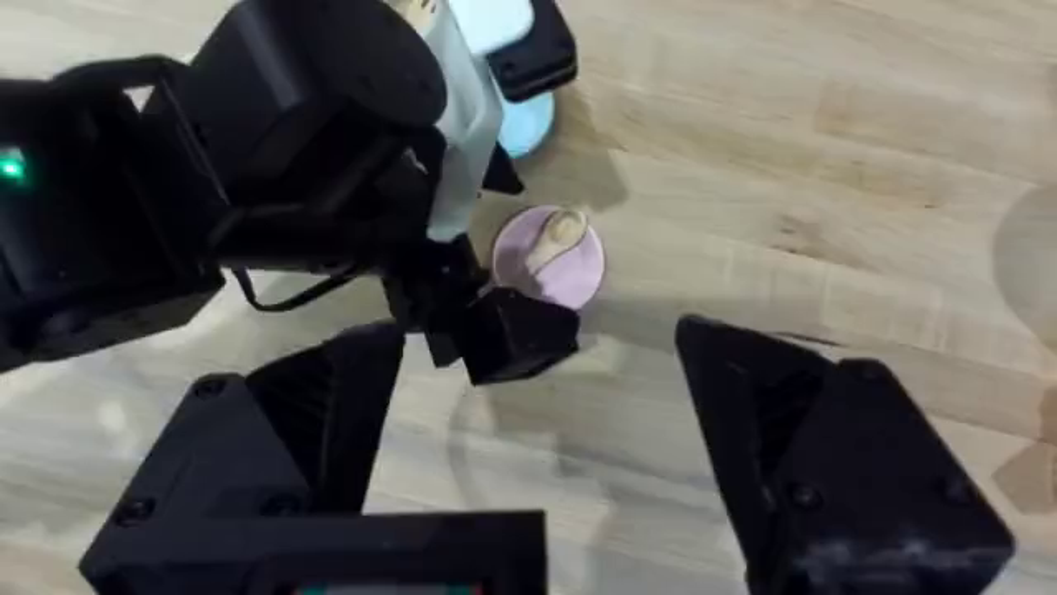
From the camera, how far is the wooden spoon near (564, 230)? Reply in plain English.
Roughly 0.43 metres.
